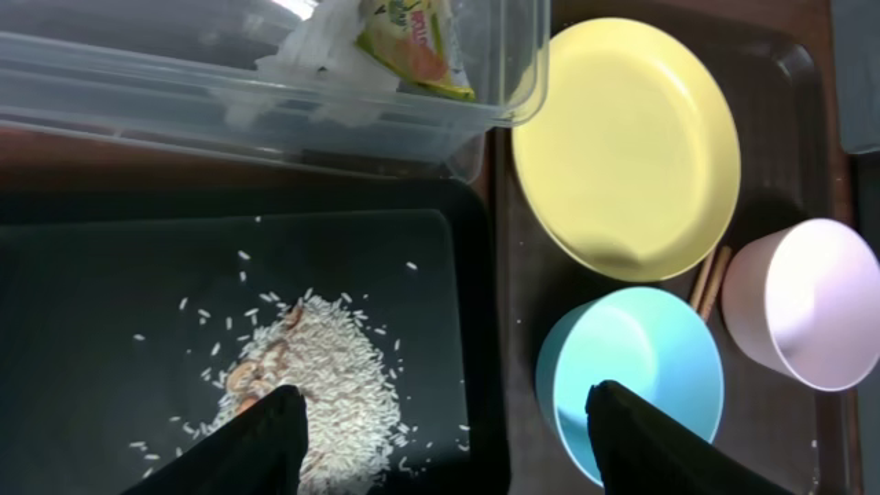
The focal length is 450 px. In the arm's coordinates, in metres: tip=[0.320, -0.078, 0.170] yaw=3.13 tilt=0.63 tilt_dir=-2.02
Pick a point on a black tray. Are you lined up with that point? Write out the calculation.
Black tray: pixel (107, 255)
Where the gripper would land, going straight down: (351, 336)
Gap right in the picture ~ -0.128 m
Gap up in the picture ~ 0.044 m
Picture right, in the arm's axes = (cos(yaw), sin(yaw)) = (cos(3.13), sin(3.13)) = (-1.000, 0.012)
Picture up, in the arm's axes = (-sin(yaw), cos(yaw)) = (-0.012, -1.000)
Move = gap right * picture right + gap up * picture up = -0.128 * (-1.000, 0.012) + 0.044 * (-0.012, -1.000) = (0.127, -0.046) m
Goal = tip + move = (0.320, -0.078) + (0.127, -0.046) = (0.447, -0.124) m
Length of the move = sqrt(0.127**2 + (-0.046)**2) = 0.135 m
Lined up (within 0.02 m)? 0.135 >= 0.02, so no
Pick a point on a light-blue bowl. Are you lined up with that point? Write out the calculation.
Light-blue bowl: pixel (630, 338)
Where the gripper would land, going straight down: (351, 336)
Gap right in the picture ~ 0.182 m
Gap up in the picture ~ -0.003 m
Picture right, in the arm's axes = (cos(yaw), sin(yaw)) = (cos(3.13), sin(3.13)) = (-1.000, 0.012)
Picture up, in the arm's axes = (-sin(yaw), cos(yaw)) = (-0.012, -1.000)
Move = gap right * picture right + gap up * picture up = 0.182 * (-1.000, 0.012) + (-0.003) * (-0.012, -1.000) = (-0.182, 0.005) m
Goal = tip + move = (0.320, -0.078) + (-0.182, 0.005) = (0.138, -0.073) m
Length of the move = sqrt((-0.182)**2 + 0.005**2) = 0.182 m
Lined up (within 0.02 m)? 0.182 >= 0.02, so no
